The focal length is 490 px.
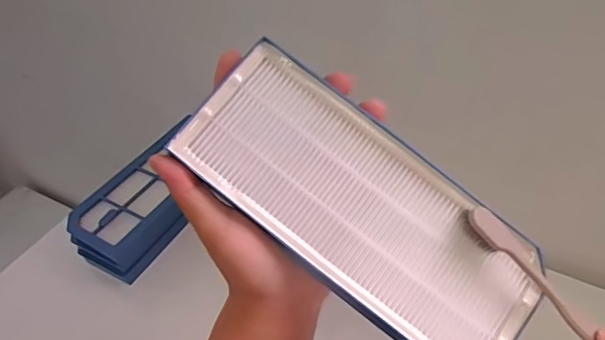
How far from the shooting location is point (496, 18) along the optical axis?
377 mm

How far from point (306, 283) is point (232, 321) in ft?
0.154

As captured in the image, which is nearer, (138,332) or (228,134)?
(228,134)

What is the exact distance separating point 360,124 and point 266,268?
93 mm

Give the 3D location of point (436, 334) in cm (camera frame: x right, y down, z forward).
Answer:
(6.9, 8.5, 24.7)

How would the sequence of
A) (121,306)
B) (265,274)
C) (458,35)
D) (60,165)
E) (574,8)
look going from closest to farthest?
(265,274) < (574,8) < (458,35) < (121,306) < (60,165)

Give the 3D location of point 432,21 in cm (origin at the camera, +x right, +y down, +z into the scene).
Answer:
(10.5, -12.0, 40.2)

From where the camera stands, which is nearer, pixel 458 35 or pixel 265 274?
pixel 265 274

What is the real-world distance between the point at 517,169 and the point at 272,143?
263 mm

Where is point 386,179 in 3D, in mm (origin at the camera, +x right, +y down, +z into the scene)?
(46, 6, 269)

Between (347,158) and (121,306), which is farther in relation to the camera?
(121,306)

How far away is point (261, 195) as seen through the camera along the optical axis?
260 millimetres

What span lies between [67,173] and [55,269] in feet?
2.307

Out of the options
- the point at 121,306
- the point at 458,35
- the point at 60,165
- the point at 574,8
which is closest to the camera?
the point at 574,8

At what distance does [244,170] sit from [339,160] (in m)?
0.053

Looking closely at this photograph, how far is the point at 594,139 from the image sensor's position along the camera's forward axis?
1.273 ft

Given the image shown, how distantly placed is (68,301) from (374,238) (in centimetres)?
44.0

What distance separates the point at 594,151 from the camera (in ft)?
1.289

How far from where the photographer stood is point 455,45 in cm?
40.3

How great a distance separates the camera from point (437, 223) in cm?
26.2

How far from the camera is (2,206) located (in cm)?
118.0

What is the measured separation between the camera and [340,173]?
269 millimetres

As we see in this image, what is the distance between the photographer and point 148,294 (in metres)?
0.630
